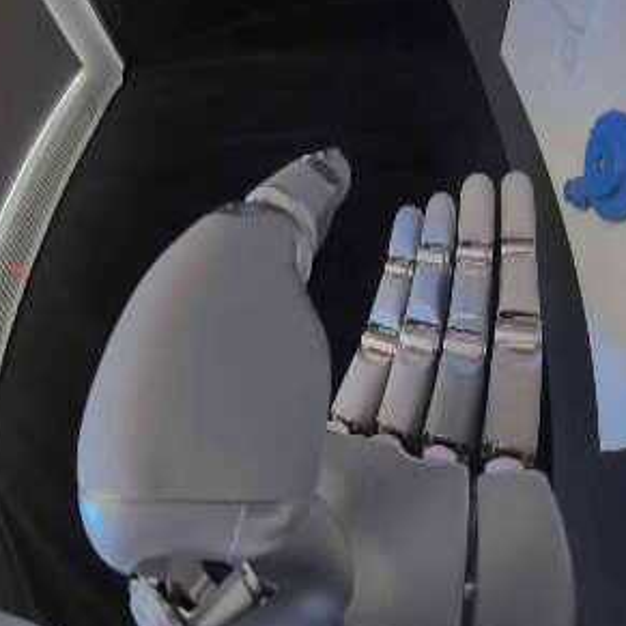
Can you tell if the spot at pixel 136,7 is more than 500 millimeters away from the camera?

Yep

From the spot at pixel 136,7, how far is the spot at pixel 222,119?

~728 millimeters

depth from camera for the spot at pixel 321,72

~889 millimeters

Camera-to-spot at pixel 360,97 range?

~833 millimeters

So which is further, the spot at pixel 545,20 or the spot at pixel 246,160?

The spot at pixel 246,160

